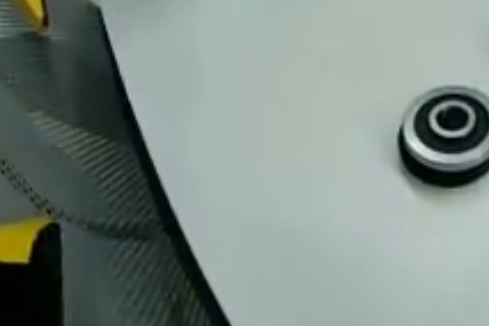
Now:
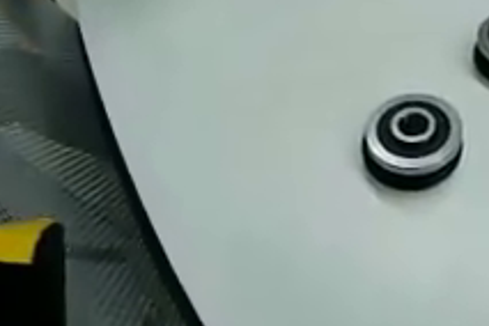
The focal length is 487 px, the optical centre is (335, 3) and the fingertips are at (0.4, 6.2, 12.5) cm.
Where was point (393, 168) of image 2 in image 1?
[431, 164]
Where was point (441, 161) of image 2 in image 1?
[481, 157]
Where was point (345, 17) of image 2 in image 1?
[377, 6]
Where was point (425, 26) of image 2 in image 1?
[458, 15]
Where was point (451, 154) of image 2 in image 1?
out of view
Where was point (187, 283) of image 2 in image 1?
[209, 278]
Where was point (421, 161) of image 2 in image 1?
[460, 157]
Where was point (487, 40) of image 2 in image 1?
out of view
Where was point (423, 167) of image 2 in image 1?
[462, 162]
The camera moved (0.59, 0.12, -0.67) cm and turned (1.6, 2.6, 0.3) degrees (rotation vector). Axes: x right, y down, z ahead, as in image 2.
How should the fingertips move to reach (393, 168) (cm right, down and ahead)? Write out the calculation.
Same point in image 1: (431, 164)
Lens distortion: too large to triangulate
Estimated depth ~ 18.8 cm
Right of the camera ~ 2.3 cm
Down from the camera ~ 6.7 cm
Offset = (right, down, depth) - fingertips = (2.3, 6.7, 18.8) - (0.4, 6.2, 12.5) = (1.9, 0.5, 6.3) cm
Would the fingertips close on that exact spot? no
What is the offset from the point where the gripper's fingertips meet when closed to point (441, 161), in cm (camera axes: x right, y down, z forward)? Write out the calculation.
Same point in image 1: (481, 157)
Lens distortion: too large to triangulate
Estimated depth ~ 18.6 cm
Right of the camera ~ 4.3 cm
Down from the camera ~ 6.4 cm
Offset = (right, down, depth) - fingertips = (4.3, 6.4, 18.6) - (0.4, 6.2, 12.5) = (3.9, 0.2, 6.1) cm
Would the fingertips close on that exact spot? no
